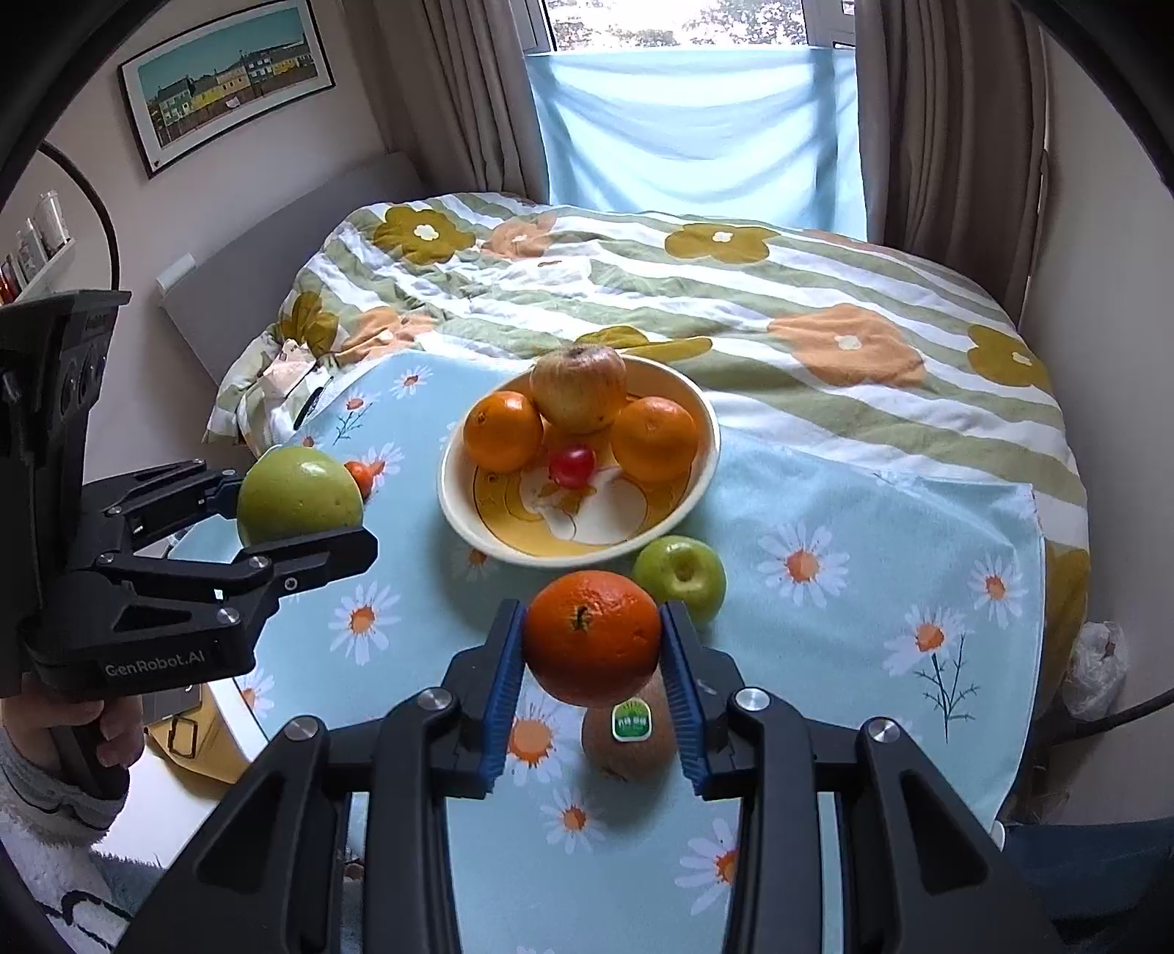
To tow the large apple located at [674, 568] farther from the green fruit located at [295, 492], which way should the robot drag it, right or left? right
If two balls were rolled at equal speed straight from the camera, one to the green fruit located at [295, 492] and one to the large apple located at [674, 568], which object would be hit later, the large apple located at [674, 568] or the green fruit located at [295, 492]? the large apple
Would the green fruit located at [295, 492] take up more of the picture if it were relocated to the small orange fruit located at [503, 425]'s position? no
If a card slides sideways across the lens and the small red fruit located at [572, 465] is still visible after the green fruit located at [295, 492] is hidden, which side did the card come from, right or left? left
